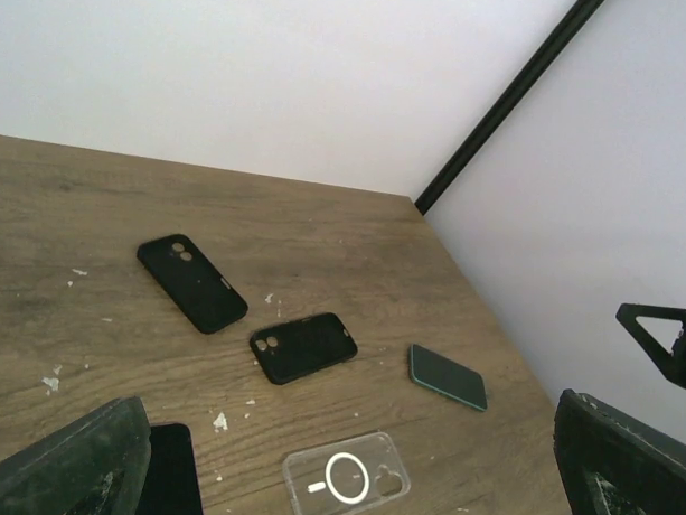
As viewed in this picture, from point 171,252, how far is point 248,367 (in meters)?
0.188

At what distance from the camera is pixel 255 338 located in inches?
21.87

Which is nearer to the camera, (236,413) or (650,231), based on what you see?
(236,413)

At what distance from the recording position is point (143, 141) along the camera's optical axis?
26.67 inches

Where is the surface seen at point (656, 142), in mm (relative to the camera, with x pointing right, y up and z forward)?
(532, 195, 732)

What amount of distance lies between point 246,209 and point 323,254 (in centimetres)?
14.9

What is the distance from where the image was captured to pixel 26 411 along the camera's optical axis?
38.4 cm

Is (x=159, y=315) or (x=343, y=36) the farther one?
(x=343, y=36)

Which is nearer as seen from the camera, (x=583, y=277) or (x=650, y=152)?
(x=650, y=152)

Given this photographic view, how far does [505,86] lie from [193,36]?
0.639 m

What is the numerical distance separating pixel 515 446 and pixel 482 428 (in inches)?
2.48

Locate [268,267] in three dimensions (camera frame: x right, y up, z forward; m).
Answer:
(-0.113, -0.014, 0.663)

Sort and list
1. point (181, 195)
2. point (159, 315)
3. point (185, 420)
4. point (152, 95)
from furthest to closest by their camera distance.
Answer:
1. point (181, 195)
2. point (152, 95)
3. point (159, 315)
4. point (185, 420)

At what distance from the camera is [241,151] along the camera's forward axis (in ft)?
2.526

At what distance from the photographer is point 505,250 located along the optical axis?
941 mm

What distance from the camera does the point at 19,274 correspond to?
46.5 cm

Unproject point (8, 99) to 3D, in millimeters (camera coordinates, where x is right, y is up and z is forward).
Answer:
(-423, 200, 555)

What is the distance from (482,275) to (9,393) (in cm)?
85.3

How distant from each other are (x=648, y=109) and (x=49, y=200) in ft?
3.056

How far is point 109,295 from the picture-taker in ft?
1.646

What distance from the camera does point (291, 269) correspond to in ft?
2.250

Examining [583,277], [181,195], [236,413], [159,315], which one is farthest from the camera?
[583,277]

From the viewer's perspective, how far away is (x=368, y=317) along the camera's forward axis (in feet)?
2.300
